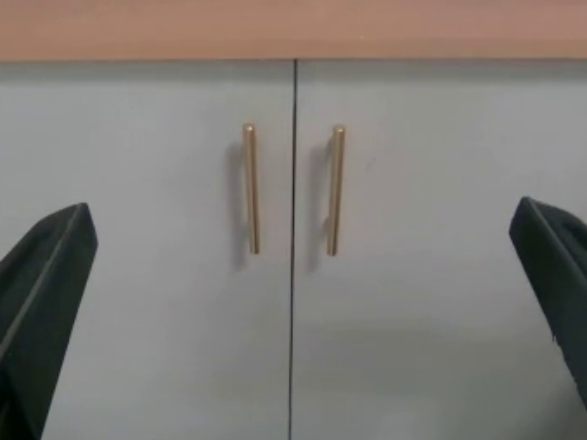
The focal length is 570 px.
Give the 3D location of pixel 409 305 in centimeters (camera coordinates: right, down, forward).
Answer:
(12.4, 9.3, 62.0)

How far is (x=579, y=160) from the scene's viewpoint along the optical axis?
50.6cm

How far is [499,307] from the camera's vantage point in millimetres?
622

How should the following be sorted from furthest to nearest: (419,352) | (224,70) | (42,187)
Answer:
(419,352), (42,187), (224,70)

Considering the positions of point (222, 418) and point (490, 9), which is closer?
point (490, 9)

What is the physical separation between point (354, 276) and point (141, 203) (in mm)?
226

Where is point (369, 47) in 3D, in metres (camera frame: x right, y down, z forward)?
(0.055, -0.127, 0.431)

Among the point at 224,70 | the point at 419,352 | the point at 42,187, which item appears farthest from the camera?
the point at 419,352

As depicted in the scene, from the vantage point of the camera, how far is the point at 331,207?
50.6cm

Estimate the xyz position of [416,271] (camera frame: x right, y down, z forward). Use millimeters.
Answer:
(124, 53, 586)

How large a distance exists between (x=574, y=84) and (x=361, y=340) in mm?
343

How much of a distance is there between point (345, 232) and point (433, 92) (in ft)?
0.52

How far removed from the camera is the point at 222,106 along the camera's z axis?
0.47m

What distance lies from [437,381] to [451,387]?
2.1 cm

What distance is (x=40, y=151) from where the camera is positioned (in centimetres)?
48.8

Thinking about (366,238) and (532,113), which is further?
(366,238)

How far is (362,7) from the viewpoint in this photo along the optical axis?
49.6 centimetres

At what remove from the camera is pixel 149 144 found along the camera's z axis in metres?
0.49

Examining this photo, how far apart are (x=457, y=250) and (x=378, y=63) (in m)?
0.22

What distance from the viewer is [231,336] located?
647 mm

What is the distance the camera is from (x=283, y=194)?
20.65 inches

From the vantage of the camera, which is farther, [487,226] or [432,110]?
[487,226]

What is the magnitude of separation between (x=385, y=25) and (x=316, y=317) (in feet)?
1.04
